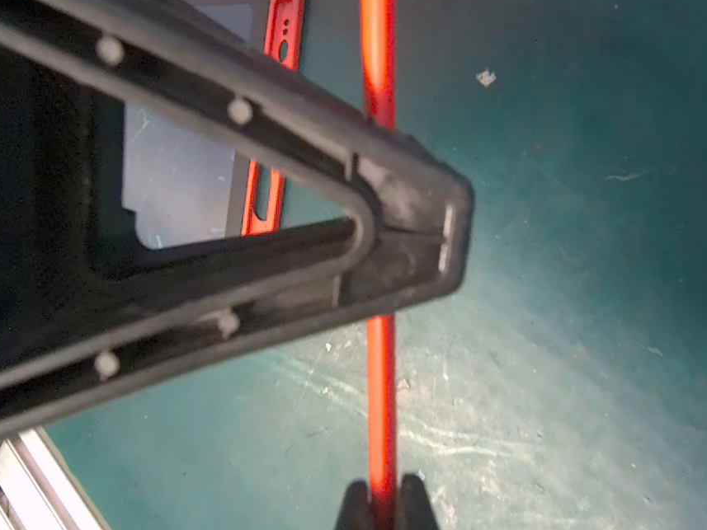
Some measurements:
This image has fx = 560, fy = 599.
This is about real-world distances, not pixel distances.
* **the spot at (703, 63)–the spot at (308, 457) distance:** 0.197 meters.
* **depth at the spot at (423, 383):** 0.212 meters.
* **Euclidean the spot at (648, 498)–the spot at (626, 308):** 0.055 meters.
